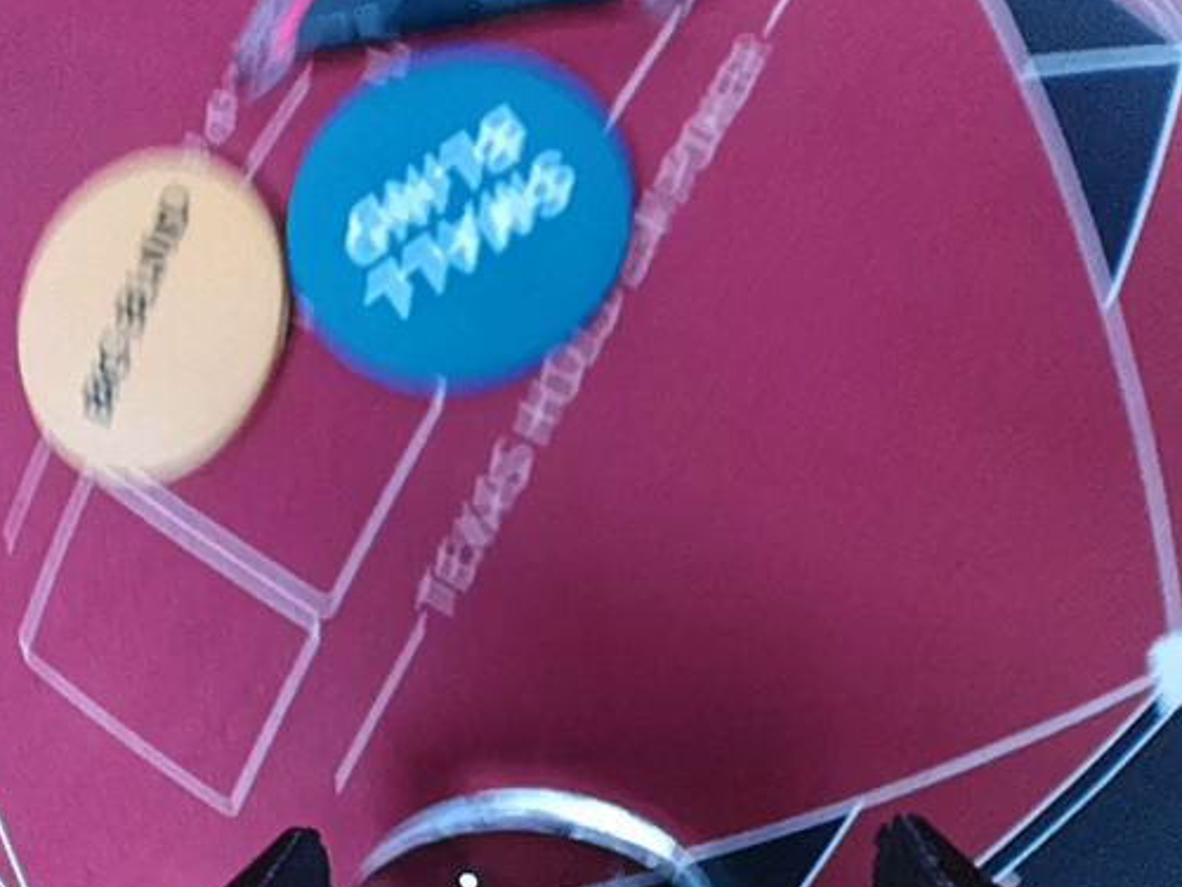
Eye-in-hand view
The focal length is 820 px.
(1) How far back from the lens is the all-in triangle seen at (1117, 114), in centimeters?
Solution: 10.9 centimeters
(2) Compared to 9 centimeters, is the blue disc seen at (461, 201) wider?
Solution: nope
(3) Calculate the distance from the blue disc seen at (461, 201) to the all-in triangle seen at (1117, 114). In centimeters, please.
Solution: 10.9 centimeters
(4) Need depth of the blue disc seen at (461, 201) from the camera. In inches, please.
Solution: 4.2 inches
